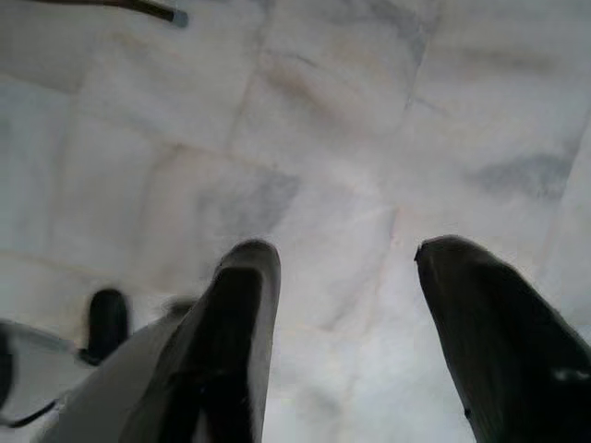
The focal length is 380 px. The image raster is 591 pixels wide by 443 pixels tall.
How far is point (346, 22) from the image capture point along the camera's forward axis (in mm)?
663

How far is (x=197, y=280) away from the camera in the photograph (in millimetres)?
650

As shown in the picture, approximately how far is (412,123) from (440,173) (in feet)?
0.341

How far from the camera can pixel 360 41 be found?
0.664 m

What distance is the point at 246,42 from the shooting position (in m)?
0.654

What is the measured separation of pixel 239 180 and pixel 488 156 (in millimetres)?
452

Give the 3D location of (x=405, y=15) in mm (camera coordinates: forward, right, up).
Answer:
(667, 198, 364)

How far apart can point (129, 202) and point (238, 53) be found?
0.321m

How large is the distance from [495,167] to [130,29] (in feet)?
2.264

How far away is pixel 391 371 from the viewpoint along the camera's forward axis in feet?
2.167

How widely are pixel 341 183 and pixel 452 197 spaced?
203mm

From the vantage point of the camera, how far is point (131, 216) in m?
0.646

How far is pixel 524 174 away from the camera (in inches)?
26.75

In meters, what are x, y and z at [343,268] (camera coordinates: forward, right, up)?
(0.661, 0.086, -0.088)

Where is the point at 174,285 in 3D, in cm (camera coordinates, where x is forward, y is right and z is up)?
(64.8, -20.9, -11.7)

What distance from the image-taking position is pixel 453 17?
0.674 meters

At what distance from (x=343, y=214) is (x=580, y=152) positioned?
45.3 centimetres

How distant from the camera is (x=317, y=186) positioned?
0.661 meters
